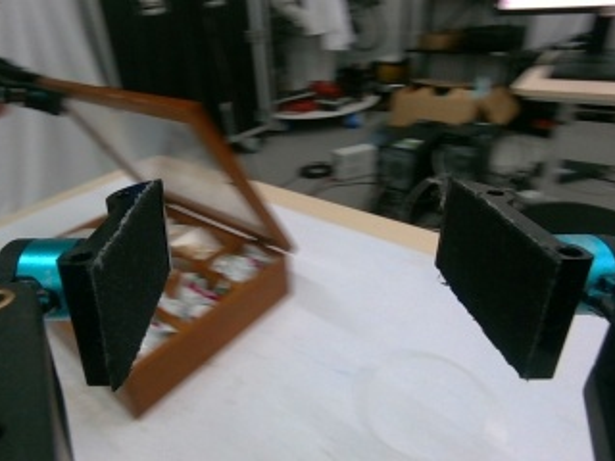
### How far is the spot at (321,173) from me, looking through this camera? Measure in inches.
about 94.9 in

### Which object has the greater depth, the spot at (243,279) or the spot at (331,146)?
the spot at (331,146)

### is the spot at (114,39) behind the spot at (464,387) depth-wise
yes

### Depth estimate for the spot at (346,317), please. Measure in inches.
about 16.4 in

### Camera distance of the spot at (208,333)? Measure in inches.
about 14.1 in

